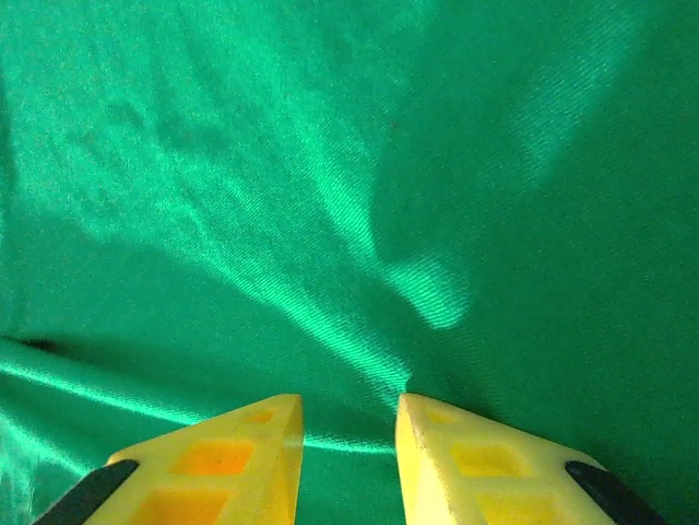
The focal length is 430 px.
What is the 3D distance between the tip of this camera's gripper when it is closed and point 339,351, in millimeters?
15

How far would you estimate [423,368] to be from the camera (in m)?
0.09

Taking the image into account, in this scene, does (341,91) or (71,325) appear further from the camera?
(71,325)

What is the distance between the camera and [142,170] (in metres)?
0.14

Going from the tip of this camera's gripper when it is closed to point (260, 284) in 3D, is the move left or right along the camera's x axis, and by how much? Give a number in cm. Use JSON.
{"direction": "left", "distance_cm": 2.5}

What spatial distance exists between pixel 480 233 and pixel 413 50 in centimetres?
3.8

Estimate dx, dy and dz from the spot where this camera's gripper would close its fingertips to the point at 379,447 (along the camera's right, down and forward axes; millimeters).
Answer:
(6, 9, 6)

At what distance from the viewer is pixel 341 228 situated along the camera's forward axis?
9.8cm

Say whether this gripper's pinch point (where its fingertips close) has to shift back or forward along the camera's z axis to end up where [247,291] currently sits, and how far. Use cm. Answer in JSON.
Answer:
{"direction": "forward", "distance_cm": 2.6}

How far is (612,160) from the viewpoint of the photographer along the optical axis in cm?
6.5

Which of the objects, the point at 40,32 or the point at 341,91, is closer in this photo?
the point at 341,91

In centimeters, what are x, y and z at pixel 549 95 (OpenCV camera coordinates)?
(3.3, -2.8, 7.0)

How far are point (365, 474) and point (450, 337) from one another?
0.04 m

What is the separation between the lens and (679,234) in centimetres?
6.2

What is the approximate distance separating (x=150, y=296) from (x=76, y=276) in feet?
0.15

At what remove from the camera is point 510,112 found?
0.07 meters

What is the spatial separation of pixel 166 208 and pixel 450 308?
0.318ft

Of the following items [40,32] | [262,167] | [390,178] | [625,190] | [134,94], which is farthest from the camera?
[40,32]

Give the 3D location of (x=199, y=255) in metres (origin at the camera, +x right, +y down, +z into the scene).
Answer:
(-0.045, -0.002, 0.131)

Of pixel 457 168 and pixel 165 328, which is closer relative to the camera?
pixel 457 168

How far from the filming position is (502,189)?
0.253ft

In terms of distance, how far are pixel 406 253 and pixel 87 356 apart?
14.7cm

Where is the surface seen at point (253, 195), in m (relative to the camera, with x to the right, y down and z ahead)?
(-0.025, -0.018, 0.114)

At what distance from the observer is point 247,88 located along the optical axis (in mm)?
112

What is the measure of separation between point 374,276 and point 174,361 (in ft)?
0.29

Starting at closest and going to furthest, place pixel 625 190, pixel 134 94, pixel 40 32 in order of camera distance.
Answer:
pixel 625 190, pixel 134 94, pixel 40 32

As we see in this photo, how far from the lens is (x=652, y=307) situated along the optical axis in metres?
0.07
